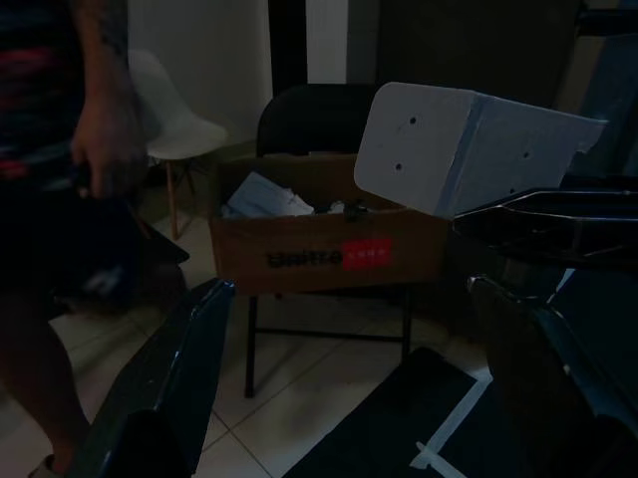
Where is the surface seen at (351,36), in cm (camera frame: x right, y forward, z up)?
(6.6, 101.0, 49.7)

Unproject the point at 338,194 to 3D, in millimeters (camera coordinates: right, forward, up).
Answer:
(35, 1031, 107)

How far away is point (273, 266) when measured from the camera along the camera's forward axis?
30.56 inches

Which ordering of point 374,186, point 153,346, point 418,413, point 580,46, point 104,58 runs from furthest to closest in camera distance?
point 418,413 > point 580,46 > point 104,58 > point 374,186 > point 153,346

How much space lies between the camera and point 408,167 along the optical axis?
15.9 cm

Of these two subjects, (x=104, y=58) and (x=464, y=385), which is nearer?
(x=104, y=58)

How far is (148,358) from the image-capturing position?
76 millimetres

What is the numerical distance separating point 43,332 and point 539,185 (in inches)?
35.74

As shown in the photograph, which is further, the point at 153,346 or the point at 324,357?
the point at 324,357

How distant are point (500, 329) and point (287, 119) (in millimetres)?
1013

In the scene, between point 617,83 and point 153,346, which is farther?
point 617,83

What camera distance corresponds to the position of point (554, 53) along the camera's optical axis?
84.8 centimetres

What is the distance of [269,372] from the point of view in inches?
44.30

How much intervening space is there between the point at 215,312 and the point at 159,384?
0.084ft

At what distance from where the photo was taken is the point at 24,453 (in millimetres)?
913

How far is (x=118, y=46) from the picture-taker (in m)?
0.515

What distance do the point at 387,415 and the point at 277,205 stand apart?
58.0 centimetres

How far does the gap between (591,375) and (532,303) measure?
1.8cm

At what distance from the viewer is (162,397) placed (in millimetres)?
68

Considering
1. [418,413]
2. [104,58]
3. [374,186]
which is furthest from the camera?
[418,413]

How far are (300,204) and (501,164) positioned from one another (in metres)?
0.783

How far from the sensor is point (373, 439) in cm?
95.0

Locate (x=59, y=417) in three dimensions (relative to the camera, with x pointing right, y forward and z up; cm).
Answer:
(-53.5, 81.9, -36.5)
